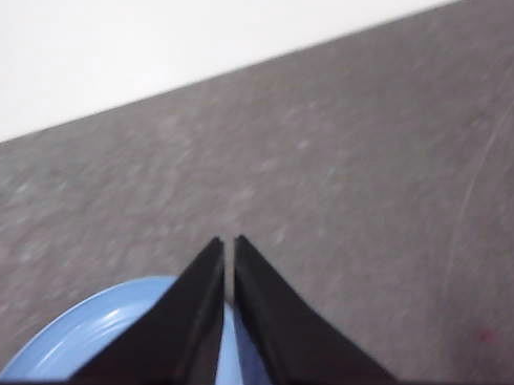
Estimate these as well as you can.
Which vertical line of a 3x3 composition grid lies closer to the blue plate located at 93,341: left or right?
left

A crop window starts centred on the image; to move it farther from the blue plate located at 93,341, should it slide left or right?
right

